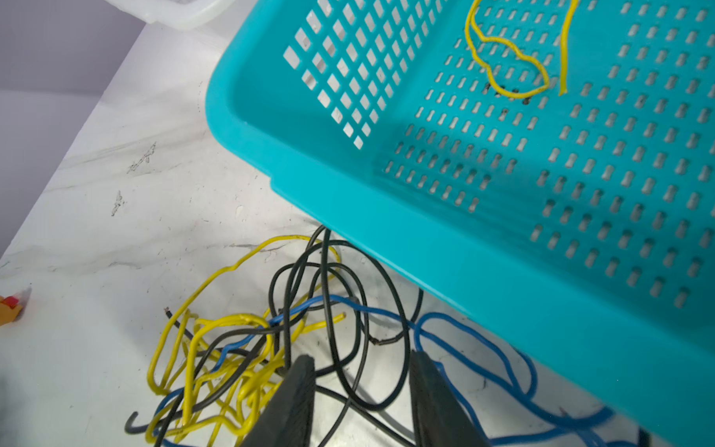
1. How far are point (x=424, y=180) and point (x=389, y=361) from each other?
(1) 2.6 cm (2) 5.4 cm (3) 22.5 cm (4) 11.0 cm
4
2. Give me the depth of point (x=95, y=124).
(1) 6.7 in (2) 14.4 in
2
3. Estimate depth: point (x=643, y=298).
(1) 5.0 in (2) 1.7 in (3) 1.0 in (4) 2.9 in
1
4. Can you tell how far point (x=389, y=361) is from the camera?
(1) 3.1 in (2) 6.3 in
2
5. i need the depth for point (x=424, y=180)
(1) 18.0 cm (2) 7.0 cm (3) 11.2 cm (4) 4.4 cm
1
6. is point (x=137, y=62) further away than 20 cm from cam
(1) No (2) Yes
2
